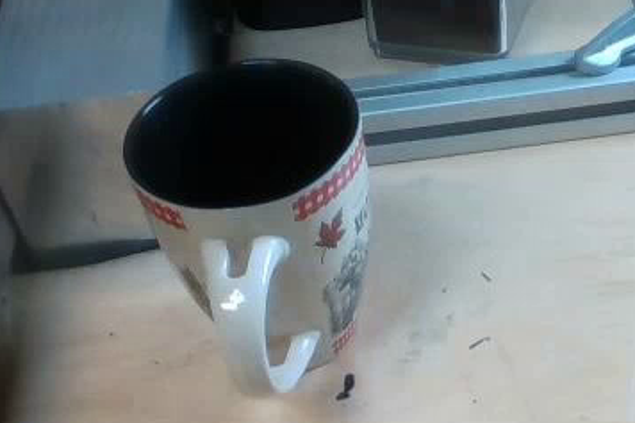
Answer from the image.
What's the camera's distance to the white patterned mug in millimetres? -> about 349mm
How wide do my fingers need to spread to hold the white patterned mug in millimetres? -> about 76mm
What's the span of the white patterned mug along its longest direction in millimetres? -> about 120mm
